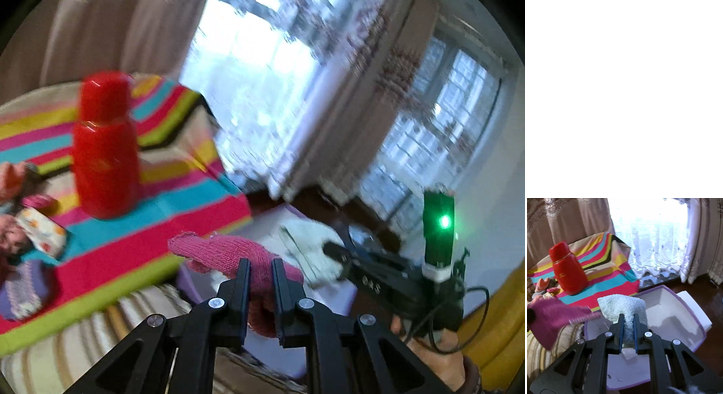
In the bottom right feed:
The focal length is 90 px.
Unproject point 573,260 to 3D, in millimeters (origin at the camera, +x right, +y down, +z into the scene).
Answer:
(-203, -135, 305)

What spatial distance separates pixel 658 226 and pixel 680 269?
24.24 inches

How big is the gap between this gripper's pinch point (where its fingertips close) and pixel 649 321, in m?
0.247

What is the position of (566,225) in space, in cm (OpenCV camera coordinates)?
(-44.4, -51.0, 42.7)

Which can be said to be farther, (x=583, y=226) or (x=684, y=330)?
(x=583, y=226)

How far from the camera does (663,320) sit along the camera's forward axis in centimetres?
33.9

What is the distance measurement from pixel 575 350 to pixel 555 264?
0.354 metres

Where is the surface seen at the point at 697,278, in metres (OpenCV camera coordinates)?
(1.138, -0.261, 1.128)

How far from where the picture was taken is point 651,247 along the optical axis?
2.711 ft

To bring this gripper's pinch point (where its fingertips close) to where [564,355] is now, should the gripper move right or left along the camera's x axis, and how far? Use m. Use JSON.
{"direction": "left", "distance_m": 0.053}

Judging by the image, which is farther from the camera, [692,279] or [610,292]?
[692,279]

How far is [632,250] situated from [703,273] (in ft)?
3.919

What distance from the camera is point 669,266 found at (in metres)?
1.055

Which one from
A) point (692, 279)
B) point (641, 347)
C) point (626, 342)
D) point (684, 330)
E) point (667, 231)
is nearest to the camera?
point (641, 347)

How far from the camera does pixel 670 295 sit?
0.999 ft

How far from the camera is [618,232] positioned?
65.7cm

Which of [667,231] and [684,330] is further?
[667,231]

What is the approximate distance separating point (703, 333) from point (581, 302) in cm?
43.3

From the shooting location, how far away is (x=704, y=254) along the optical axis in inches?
30.27

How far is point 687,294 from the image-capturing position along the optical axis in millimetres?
405

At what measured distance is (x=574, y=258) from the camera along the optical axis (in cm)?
31.4

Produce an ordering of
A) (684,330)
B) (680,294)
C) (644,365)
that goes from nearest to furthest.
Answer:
(644,365) < (684,330) < (680,294)

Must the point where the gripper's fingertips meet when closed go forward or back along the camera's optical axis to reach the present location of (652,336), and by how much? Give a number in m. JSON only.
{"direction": "back", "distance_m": 0.058}

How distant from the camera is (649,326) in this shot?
337 millimetres

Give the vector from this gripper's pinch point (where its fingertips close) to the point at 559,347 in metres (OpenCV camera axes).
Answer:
(-0.168, 0.098, 0.030)

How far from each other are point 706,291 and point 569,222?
1.766m

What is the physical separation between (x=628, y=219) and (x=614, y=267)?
507mm
